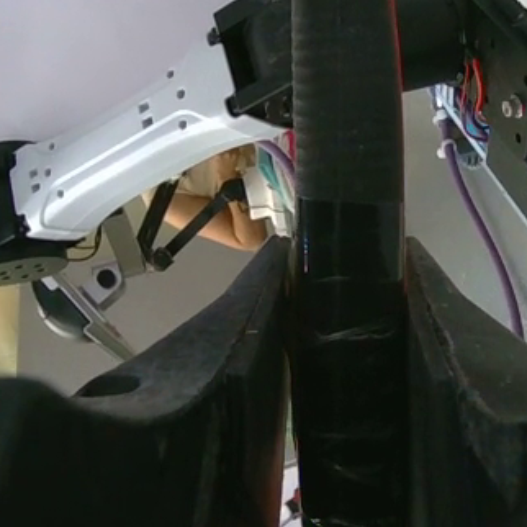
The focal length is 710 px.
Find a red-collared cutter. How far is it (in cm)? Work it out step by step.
Position in the image: (344, 85)
Edges: (296, 181), (402, 180)
Size in the image = sqrt((402 - 296)^2 + (181 - 180)^2) = 106 px
Real size ≈ 1.6 cm
Depth = focal length * real size / size in the image = 710 * 1.6 / 106 = 10.7 cm
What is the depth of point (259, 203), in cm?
144.5
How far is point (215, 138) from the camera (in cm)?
43.8
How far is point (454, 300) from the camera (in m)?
0.102
